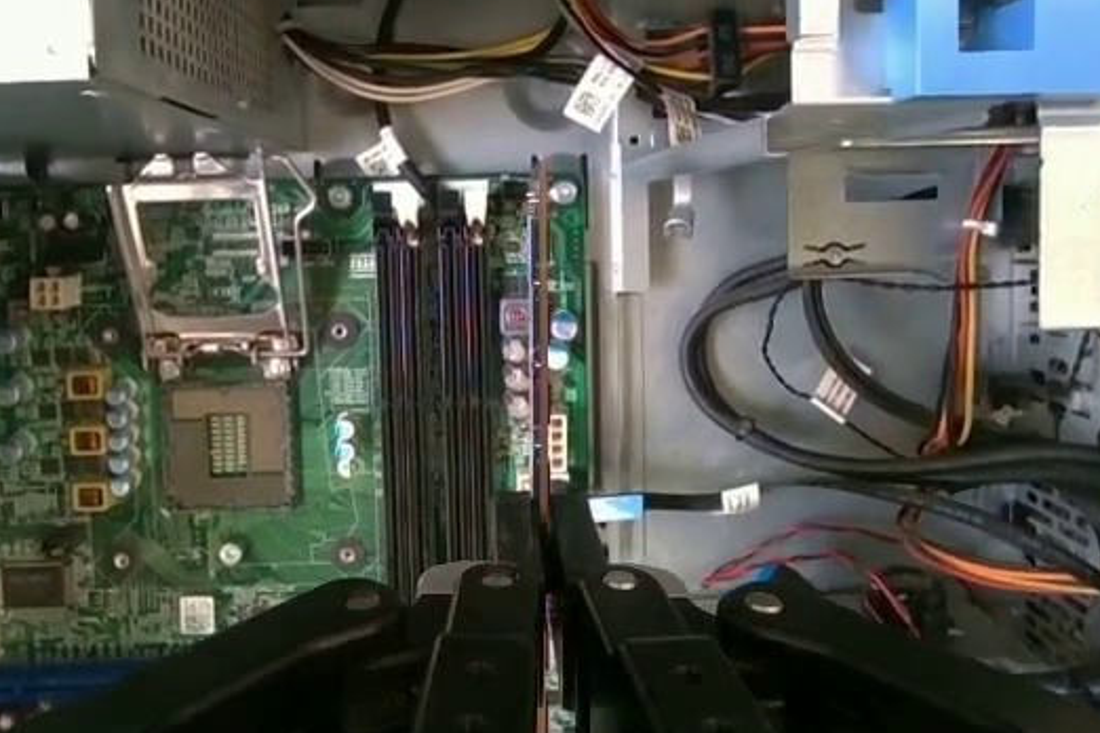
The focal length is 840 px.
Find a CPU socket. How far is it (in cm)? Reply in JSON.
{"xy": [220, 445], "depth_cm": 27.1}
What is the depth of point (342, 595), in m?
0.108
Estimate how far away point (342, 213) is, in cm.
26.9
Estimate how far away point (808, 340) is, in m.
0.280
